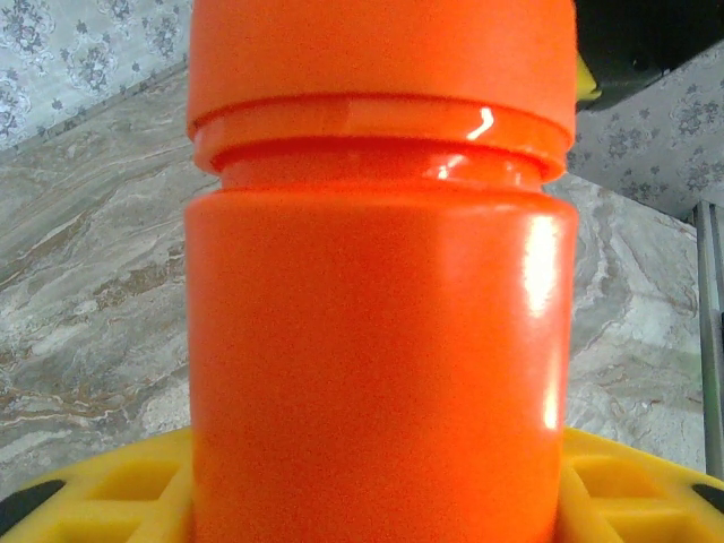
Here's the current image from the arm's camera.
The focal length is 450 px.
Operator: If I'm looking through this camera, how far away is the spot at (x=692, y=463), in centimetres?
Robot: Seen from the camera, the spot at (x=692, y=463) lies at a depth of 36.8 cm.
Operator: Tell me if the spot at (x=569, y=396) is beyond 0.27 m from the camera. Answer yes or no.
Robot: Yes.
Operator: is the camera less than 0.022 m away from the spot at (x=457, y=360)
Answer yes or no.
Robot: No.
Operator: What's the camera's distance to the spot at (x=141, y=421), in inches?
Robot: From the viewpoint of this photo, the spot at (x=141, y=421) is 12.3 in away.
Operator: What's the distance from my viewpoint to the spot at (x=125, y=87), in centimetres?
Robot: The estimated depth of the spot at (x=125, y=87) from the camera is 55.9 cm.
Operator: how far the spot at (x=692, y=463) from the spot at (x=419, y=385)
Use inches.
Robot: Measured in 3D, the distance from the spot at (x=692, y=463) to the spot at (x=419, y=385) is 17.3 in.
